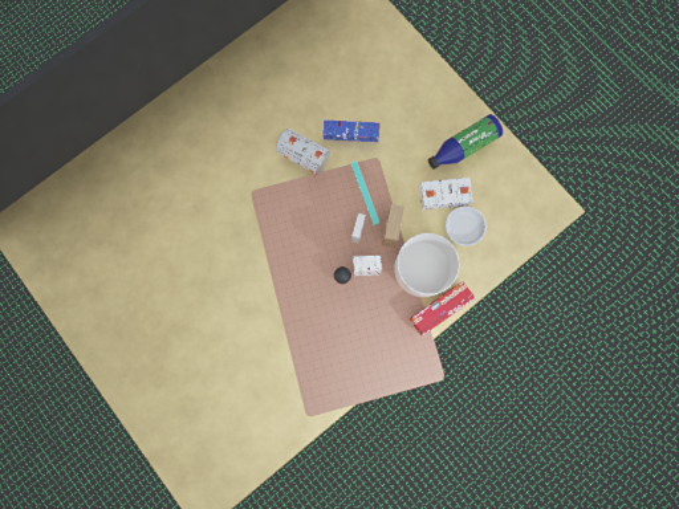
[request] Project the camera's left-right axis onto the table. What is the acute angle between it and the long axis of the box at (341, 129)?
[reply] 4 deg
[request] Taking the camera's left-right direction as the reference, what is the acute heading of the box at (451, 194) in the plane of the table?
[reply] 5 deg
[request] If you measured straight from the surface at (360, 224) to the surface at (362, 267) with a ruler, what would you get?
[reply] 102 mm
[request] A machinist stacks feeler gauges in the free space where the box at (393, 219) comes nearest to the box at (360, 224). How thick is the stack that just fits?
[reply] 52 mm
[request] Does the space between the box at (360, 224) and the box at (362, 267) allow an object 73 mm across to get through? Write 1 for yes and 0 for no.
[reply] 0
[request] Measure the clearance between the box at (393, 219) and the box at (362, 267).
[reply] 40 mm
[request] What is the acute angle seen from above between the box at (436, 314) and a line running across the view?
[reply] 35 deg
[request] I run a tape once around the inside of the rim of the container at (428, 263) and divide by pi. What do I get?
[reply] 133 mm
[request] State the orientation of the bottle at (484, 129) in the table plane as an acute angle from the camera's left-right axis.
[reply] 32 deg
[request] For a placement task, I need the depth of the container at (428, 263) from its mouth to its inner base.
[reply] 91 mm
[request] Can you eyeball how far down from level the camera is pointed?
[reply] 81 deg
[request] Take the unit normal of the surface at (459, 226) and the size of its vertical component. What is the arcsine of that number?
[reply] 90 deg
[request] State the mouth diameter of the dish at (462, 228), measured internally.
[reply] 90 mm
